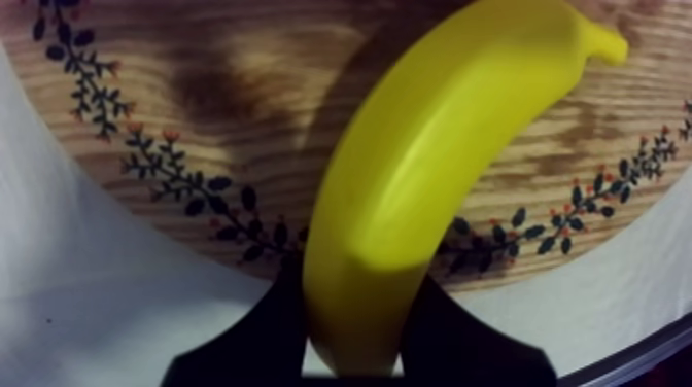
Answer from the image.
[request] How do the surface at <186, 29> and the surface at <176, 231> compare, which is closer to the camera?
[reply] surface at <186, 29>
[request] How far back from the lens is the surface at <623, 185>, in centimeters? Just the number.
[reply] 13.5
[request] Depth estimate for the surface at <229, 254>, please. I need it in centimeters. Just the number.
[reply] 13.5
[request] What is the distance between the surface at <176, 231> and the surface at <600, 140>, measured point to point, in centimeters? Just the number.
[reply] 15.8
